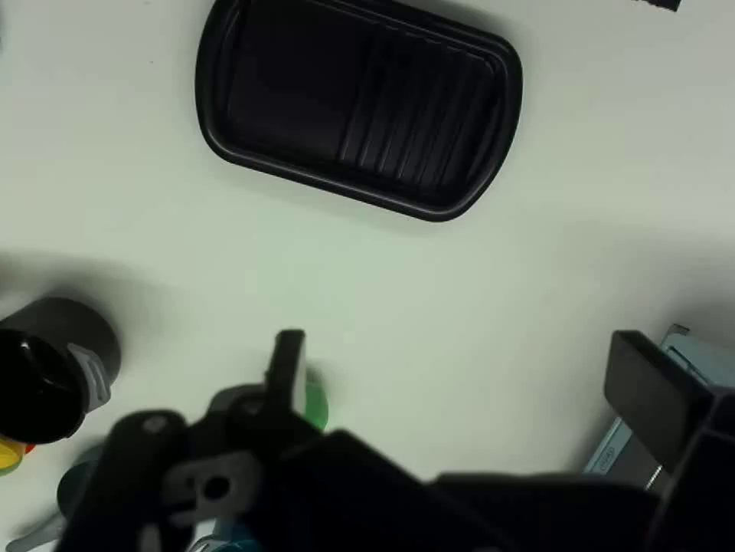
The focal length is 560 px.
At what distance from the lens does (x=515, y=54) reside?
0.45 meters

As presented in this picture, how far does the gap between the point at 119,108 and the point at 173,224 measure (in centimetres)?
10.7

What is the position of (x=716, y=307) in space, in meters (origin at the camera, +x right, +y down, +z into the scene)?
(0.334, 0.031, 0.553)

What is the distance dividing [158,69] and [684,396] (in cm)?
45.4

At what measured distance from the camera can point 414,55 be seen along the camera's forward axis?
44.5cm

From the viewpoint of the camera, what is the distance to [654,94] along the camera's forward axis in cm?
47.8

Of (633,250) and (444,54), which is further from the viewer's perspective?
(633,250)

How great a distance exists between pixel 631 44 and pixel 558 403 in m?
0.34

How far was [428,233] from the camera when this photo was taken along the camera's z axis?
518mm

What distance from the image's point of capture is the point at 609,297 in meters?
0.55

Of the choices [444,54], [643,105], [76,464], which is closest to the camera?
[444,54]

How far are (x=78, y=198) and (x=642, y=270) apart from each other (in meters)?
0.52

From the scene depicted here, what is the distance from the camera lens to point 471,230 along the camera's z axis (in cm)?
51.8

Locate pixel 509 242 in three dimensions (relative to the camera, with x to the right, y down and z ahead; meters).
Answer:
(0.130, -0.031, 0.523)

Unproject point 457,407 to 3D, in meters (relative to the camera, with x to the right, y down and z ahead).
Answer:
(0.093, 0.137, 0.591)

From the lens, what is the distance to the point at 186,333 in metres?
0.55

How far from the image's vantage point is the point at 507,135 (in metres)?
0.47

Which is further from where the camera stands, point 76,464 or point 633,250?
point 76,464

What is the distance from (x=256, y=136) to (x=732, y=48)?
0.39 meters

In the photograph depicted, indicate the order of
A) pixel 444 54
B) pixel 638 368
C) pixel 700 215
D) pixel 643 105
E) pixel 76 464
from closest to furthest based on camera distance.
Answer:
pixel 638 368, pixel 444 54, pixel 643 105, pixel 700 215, pixel 76 464

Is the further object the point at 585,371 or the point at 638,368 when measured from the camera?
the point at 585,371

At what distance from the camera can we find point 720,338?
1.859ft

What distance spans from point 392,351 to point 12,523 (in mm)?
484
